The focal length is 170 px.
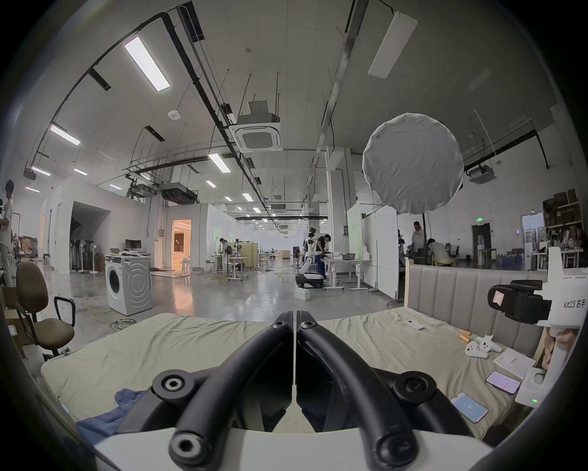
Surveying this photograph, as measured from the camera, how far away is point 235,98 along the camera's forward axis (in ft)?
12.74

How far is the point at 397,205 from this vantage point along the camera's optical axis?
1326 millimetres

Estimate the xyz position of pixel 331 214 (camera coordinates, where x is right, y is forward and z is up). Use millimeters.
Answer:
(1364, 6357, 793)

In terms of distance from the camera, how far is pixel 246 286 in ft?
15.31

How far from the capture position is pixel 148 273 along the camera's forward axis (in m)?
2.04

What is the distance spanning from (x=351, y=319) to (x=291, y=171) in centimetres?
796.3

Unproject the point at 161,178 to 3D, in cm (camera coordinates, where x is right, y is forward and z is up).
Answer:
(-590.8, 600.4, 255.2)

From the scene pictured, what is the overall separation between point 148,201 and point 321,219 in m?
8.03

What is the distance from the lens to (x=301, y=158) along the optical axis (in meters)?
7.25

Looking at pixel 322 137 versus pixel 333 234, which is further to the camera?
pixel 333 234

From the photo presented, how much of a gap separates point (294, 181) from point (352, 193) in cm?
345.0

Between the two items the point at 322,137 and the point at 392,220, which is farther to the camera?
the point at 322,137

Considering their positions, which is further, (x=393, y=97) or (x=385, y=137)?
(x=393, y=97)

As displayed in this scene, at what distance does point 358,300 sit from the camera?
2975 millimetres

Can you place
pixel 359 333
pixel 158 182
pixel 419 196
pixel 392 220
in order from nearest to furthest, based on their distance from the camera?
1. pixel 359 333
2. pixel 419 196
3. pixel 392 220
4. pixel 158 182

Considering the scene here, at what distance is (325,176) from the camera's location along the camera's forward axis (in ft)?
24.84

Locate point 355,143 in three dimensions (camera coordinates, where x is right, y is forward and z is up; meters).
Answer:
(2.380, 5.982, 3.631)

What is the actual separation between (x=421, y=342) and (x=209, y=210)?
7.80m

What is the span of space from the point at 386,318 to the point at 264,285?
163.06 inches

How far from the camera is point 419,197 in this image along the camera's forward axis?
1.17 m

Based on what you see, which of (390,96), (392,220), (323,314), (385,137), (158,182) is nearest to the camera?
(385,137)

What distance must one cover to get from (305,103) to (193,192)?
5892 mm

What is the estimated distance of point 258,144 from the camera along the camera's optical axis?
11.285ft
